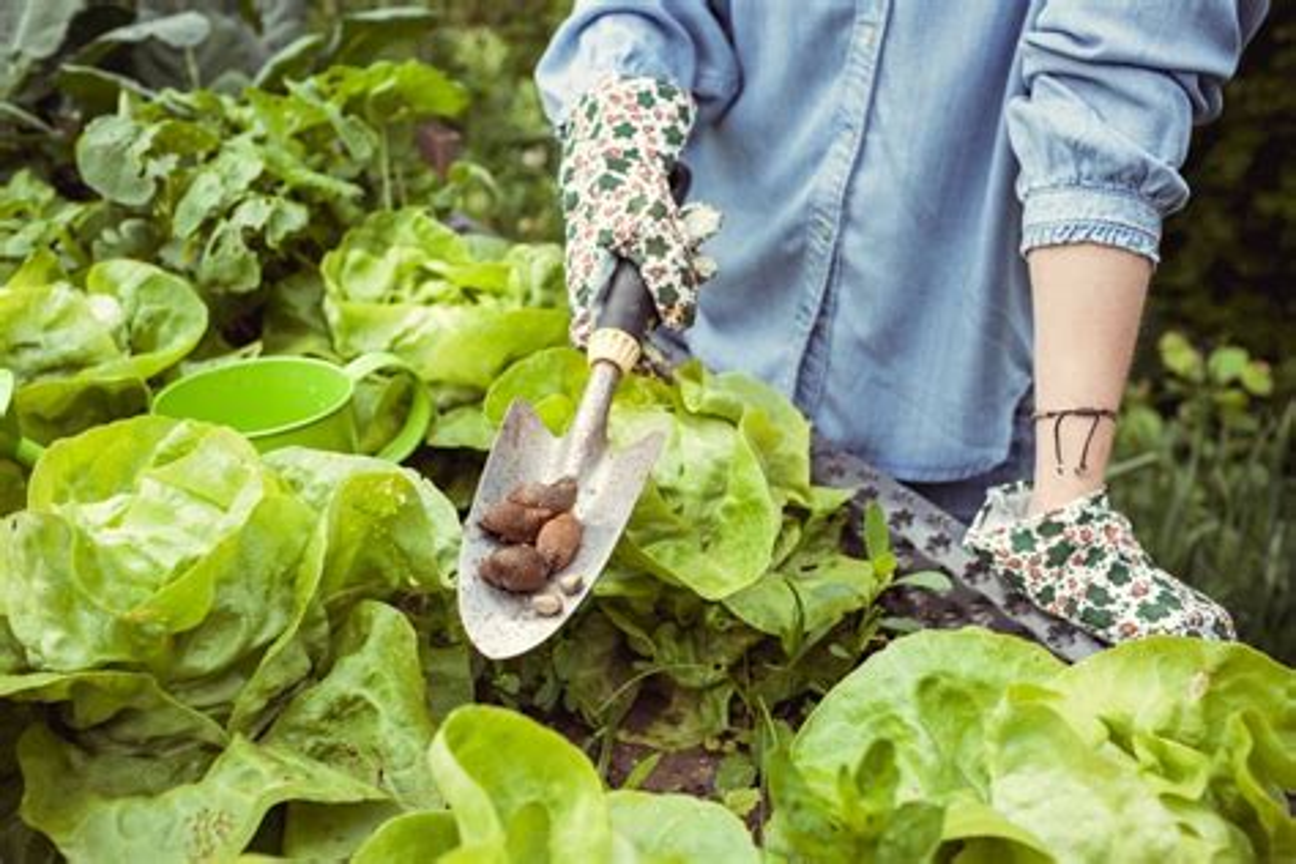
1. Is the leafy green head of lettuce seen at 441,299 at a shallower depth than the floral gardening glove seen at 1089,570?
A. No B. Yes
A. No
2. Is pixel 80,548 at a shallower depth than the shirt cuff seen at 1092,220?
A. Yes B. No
A. Yes
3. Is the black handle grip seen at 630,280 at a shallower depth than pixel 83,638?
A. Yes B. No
B. No
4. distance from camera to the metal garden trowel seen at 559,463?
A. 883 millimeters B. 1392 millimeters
B. 1392 millimeters
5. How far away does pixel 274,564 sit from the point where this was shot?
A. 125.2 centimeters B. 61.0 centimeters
A. 125.2 centimeters
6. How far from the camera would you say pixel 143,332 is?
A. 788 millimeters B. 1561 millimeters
B. 1561 millimeters
